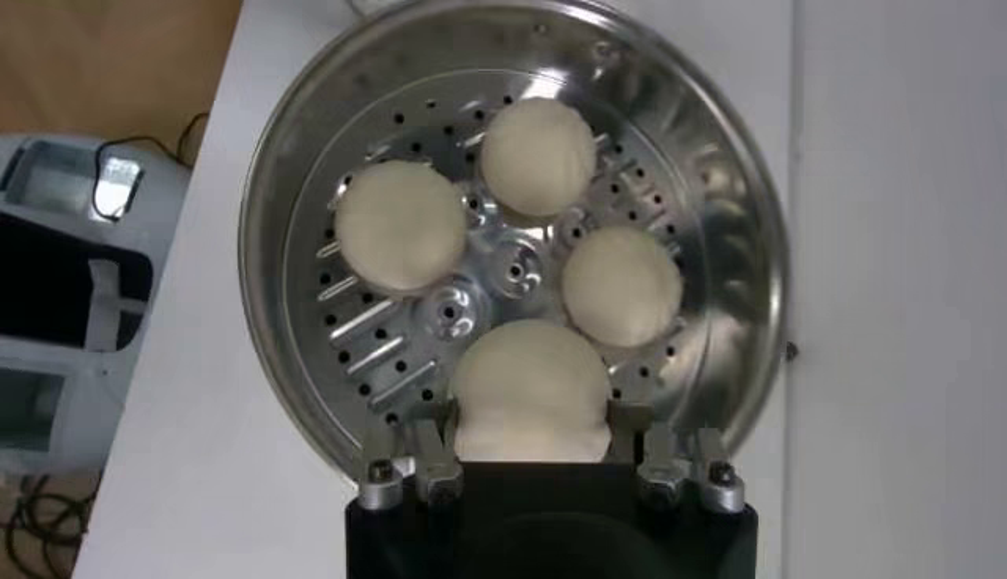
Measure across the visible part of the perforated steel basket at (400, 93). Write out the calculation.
True span ≈ 29.1 cm
Edges: (240, 245), (779, 212)
Span in pixels = √((779 − 240)² + (245 − 212)²) = 540 px
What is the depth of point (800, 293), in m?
0.54
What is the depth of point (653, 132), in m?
0.36
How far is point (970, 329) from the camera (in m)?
0.56
